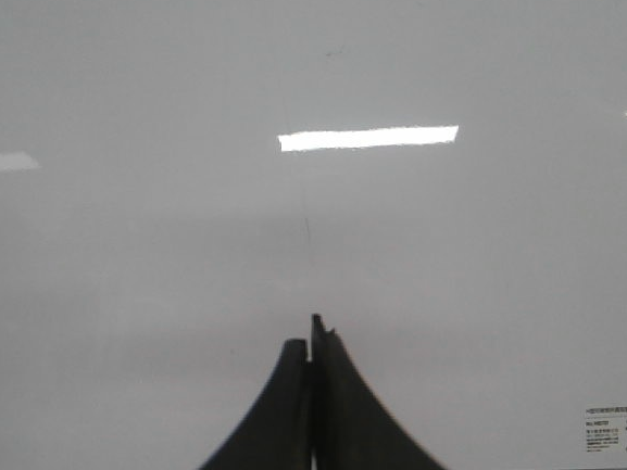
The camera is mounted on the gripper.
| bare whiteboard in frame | Yes. |
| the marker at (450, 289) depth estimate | Marker not visible. |
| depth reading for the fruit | No fruit visible. |
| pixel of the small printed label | (623, 427) |
